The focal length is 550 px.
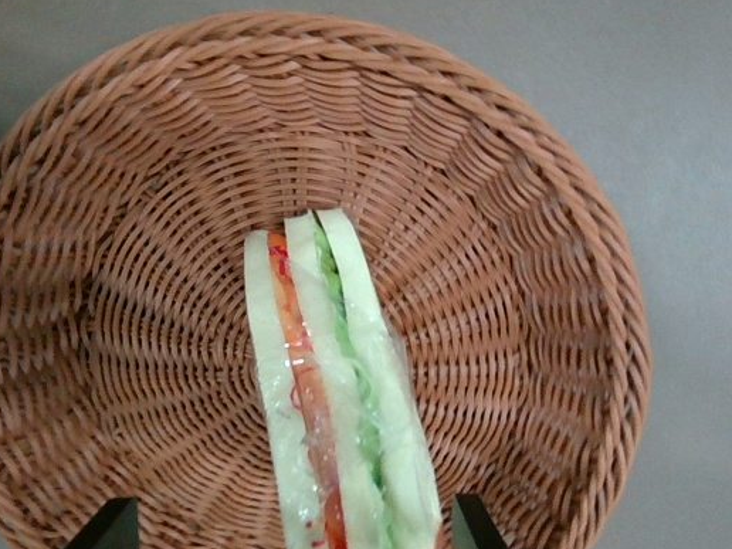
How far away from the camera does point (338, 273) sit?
0.720 feet

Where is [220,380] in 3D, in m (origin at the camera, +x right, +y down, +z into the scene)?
(-0.071, 0.052, 0.268)

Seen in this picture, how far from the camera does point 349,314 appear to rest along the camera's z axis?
20.9 centimetres

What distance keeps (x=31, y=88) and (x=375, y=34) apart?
16.5 cm

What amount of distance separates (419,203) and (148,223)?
0.125m

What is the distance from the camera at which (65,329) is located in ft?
0.853

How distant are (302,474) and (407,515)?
0.036 metres

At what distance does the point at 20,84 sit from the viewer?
255 mm

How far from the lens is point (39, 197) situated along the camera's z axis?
0.225m

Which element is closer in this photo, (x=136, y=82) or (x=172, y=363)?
(x=136, y=82)

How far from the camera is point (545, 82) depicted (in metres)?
0.250

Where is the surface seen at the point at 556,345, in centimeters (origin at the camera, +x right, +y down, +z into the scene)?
(8.6, 3.2, 24.6)

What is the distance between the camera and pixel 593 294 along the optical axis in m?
0.220

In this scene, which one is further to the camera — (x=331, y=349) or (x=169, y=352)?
(x=169, y=352)

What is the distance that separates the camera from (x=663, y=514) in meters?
0.290

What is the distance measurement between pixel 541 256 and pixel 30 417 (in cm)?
23.9

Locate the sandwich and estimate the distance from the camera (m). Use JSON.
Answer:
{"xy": [328, 410], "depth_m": 0.186}
